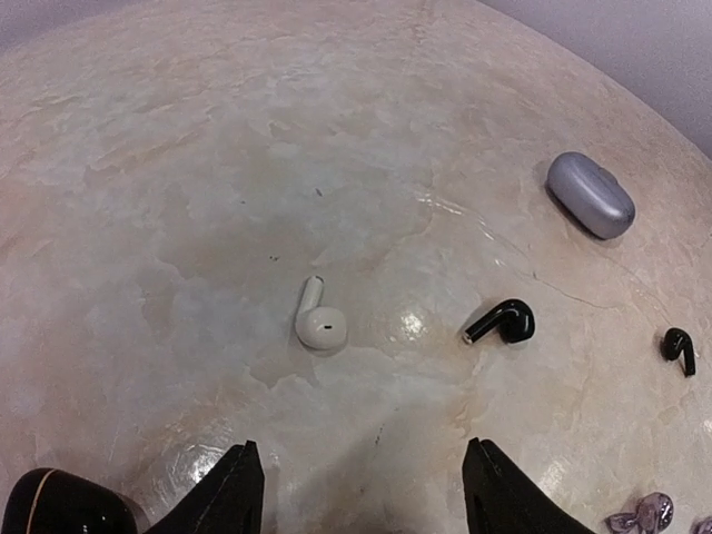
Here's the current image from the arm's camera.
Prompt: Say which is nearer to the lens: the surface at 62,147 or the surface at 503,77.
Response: the surface at 62,147

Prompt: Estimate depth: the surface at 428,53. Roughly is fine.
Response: about 0.33 meters

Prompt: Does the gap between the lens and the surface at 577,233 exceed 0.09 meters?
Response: yes

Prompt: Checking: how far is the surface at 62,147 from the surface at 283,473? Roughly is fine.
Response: about 0.22 meters

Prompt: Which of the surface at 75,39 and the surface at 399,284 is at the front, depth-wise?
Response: the surface at 399,284

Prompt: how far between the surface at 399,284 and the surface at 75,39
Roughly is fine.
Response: about 0.40 meters

